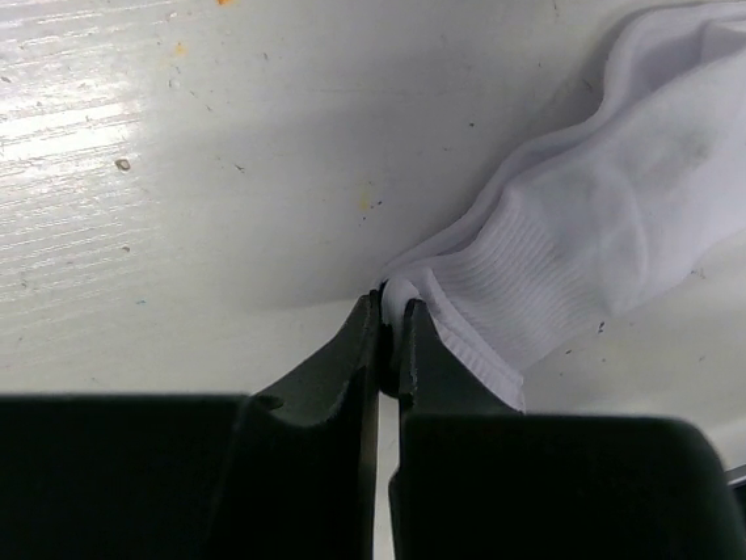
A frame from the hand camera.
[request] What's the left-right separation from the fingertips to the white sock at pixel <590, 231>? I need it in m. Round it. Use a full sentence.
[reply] The horizontal offset in the image from the tool tip to the white sock at pixel <590, 231> is 0.06 meters right.
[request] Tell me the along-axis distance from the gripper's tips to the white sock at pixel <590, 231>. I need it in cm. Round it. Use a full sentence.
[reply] Moving straight along its axis, the tool tip reaches the level of the white sock at pixel <590, 231> after 3 centimeters.
